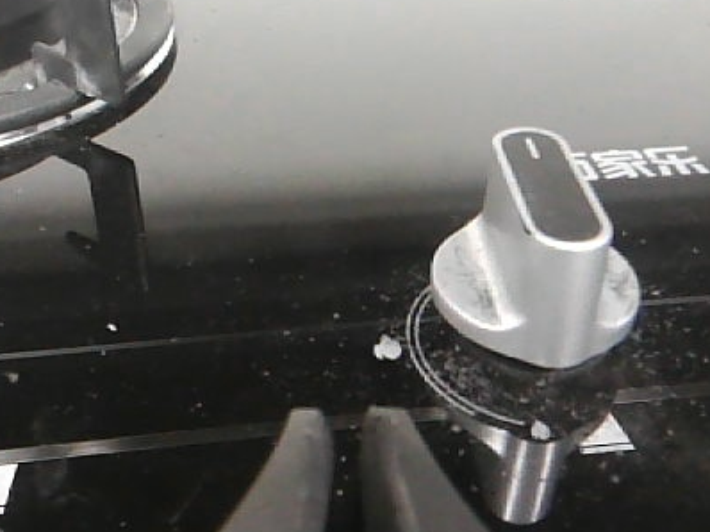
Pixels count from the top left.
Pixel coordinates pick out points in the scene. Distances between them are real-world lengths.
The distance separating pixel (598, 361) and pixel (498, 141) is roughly 0.049 m.
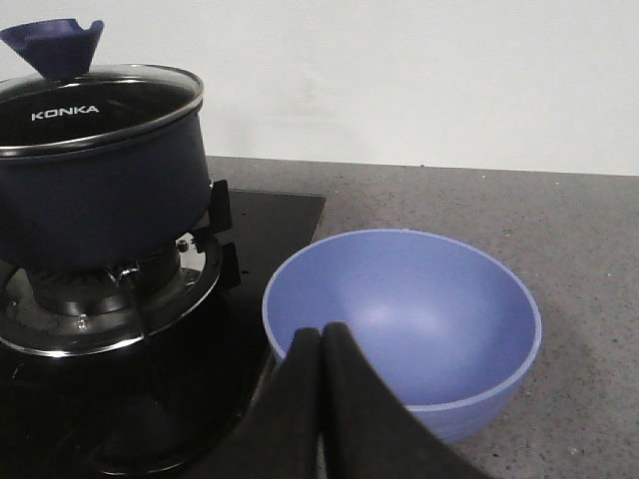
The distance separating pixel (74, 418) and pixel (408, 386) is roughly 0.202 m.
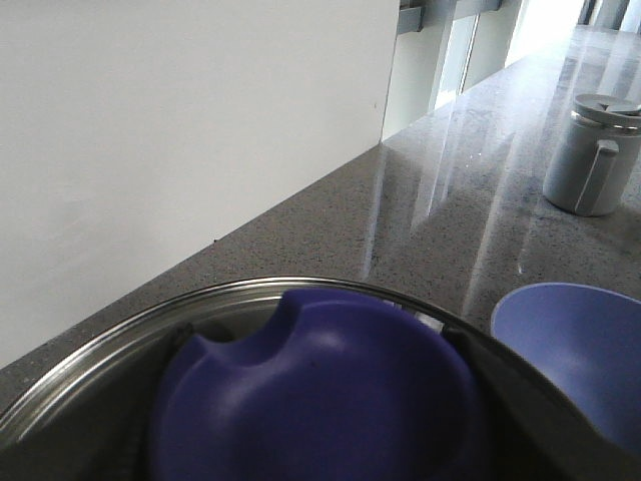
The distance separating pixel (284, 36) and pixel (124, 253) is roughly 0.239 m.
